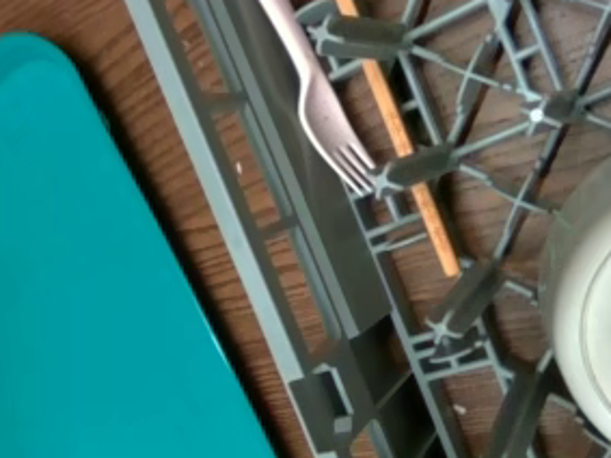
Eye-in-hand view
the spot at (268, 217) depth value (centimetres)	28
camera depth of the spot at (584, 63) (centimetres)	27
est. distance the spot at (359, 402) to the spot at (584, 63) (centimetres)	16
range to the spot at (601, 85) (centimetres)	28
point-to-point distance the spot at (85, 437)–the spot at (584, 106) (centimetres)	36
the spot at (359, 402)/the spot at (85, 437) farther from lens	spot at (85, 437)
